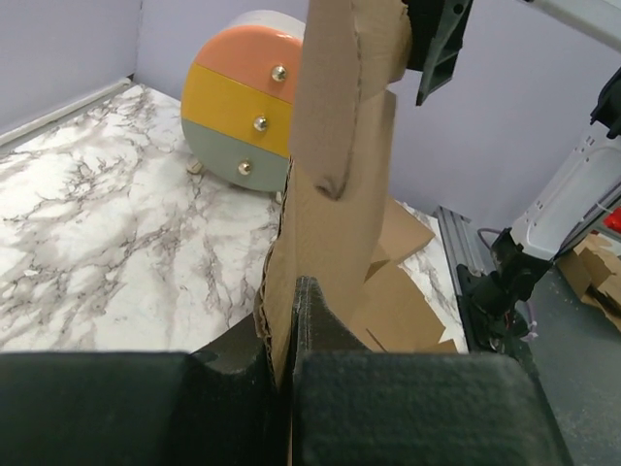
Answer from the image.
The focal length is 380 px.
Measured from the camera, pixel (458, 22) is 33.2cm away.
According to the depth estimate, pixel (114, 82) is 74.5cm from the camera.
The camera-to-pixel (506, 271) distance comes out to 59.4cm.
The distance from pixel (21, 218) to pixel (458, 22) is 50.0cm.
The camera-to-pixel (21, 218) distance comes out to 42.9cm.
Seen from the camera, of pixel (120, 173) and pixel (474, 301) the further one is pixel (474, 301).
